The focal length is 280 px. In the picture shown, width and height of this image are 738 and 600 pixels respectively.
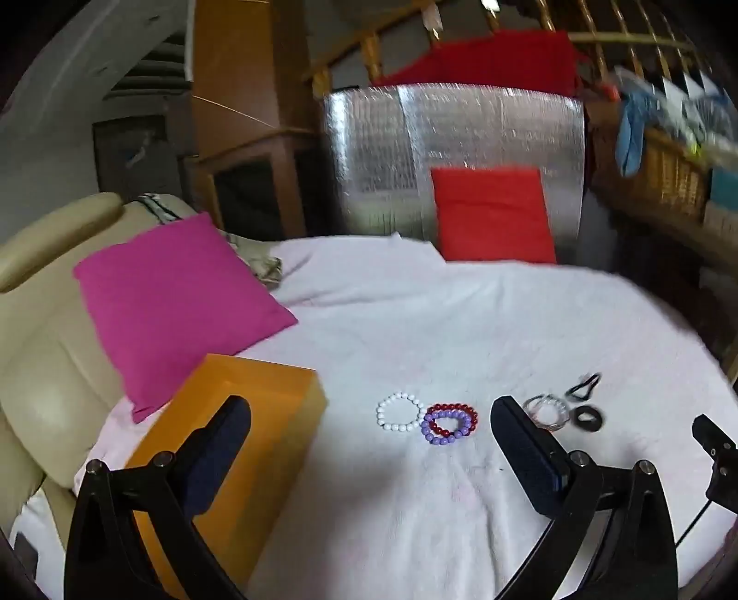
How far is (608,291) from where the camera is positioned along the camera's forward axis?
55.0 centimetres

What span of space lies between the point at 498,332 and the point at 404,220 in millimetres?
719

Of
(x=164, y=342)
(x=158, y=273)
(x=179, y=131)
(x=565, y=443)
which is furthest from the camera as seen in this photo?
(x=179, y=131)

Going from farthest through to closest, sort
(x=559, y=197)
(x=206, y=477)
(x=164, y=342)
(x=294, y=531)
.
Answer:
1. (x=559, y=197)
2. (x=164, y=342)
3. (x=294, y=531)
4. (x=206, y=477)

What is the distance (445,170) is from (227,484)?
106.0cm

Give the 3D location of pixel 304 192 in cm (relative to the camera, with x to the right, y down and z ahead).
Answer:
(-23.0, -44.9, 93.3)

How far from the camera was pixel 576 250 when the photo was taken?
3.046ft

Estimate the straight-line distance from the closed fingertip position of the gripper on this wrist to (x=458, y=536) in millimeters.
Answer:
212

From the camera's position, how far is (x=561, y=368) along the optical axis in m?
0.367

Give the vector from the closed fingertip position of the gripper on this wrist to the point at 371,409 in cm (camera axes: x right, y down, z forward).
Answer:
(0.4, 8.7, 23.6)

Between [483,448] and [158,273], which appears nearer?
[483,448]

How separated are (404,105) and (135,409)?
45.57 inches

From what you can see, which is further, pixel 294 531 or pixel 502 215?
pixel 502 215

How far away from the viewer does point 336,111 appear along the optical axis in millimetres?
849

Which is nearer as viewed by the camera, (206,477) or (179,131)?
(206,477)

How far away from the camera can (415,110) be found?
803 millimetres

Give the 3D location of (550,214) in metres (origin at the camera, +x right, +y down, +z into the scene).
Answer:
(0.705, -0.402, 0.887)

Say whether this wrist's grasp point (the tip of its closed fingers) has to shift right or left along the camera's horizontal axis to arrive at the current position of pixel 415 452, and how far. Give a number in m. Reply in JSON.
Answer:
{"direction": "right", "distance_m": 0.055}

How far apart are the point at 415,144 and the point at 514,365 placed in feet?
2.809

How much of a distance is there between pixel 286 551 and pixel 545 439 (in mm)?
276

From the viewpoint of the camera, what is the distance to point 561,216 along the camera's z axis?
0.874m

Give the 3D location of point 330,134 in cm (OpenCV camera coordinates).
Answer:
(-14.5, -69.6, 91.0)

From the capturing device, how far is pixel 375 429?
0.338m

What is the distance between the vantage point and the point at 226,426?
0.284ft

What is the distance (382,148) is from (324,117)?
0.854 feet

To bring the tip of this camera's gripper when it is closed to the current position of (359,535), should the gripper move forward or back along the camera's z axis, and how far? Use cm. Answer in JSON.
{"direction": "forward", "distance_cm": 9.1}

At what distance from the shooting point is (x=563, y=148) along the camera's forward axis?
0.726 m
